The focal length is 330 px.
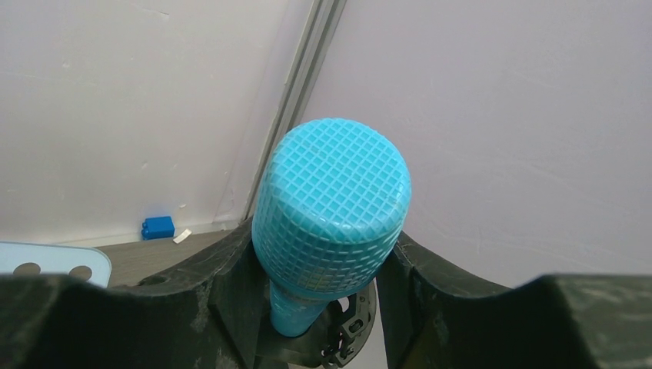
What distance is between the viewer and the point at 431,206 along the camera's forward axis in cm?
37.1

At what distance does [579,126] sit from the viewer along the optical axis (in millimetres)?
265

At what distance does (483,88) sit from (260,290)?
0.983 feet

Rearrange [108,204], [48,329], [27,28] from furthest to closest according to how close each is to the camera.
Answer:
[108,204], [27,28], [48,329]

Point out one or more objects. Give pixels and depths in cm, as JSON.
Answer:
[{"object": "blue toy microphone", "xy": [330, 196], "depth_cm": 8.1}]

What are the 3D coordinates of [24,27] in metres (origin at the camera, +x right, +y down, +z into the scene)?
(-0.298, -0.156, 0.325)

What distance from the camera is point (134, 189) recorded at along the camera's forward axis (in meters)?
0.493

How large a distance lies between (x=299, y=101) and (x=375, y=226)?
1.561 feet

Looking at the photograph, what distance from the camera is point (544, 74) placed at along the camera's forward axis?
0.925ft

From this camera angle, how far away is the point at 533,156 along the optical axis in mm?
292

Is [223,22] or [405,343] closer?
[405,343]

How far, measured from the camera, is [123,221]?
20.28 inches

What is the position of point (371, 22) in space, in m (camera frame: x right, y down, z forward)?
(0.056, -0.209, 0.424)

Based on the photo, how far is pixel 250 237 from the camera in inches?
4.40

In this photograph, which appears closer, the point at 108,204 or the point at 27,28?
the point at 27,28

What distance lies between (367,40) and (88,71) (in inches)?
13.17

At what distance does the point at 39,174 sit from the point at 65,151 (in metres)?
0.042

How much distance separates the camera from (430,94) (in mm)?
367
